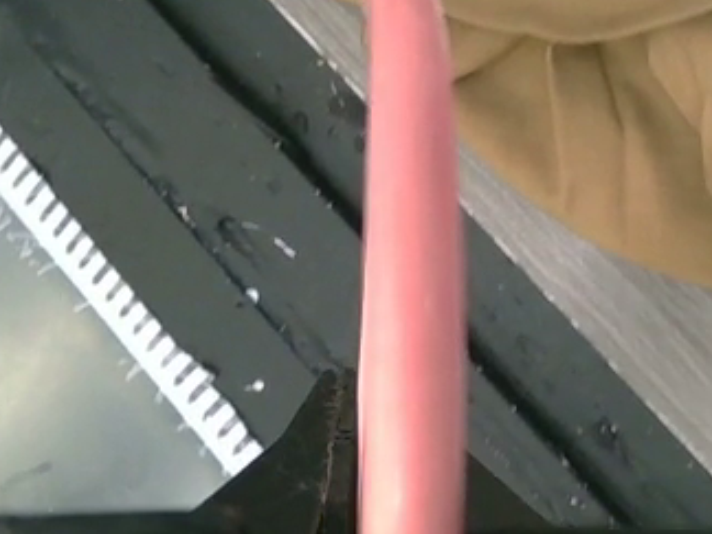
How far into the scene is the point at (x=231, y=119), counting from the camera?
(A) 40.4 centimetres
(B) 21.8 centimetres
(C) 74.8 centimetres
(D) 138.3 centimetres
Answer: (A) 40.4 centimetres
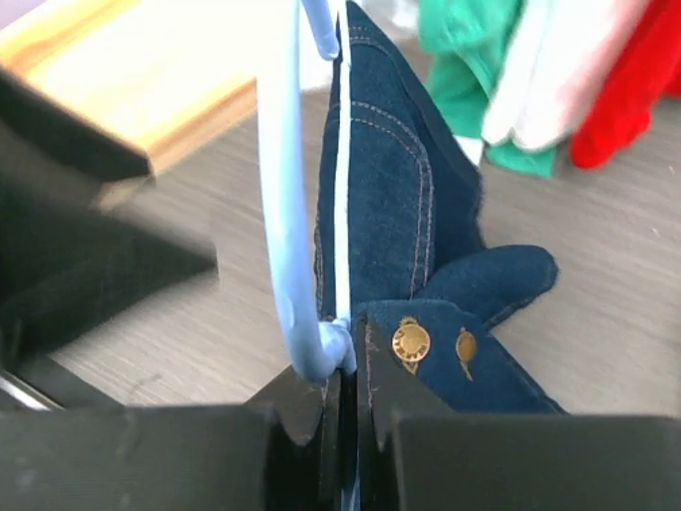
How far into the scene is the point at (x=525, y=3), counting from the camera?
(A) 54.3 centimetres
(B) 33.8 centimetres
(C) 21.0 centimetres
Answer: (B) 33.8 centimetres
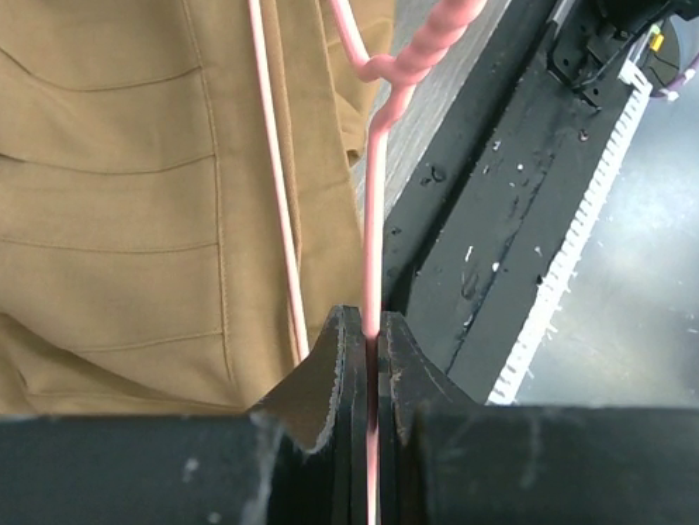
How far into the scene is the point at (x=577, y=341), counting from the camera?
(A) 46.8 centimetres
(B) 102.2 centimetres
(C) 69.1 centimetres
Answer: (A) 46.8 centimetres
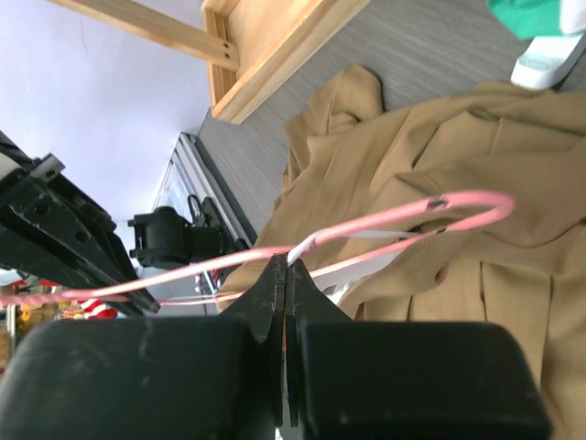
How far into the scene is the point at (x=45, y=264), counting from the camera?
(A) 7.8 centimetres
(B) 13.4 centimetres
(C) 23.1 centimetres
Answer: (C) 23.1 centimetres
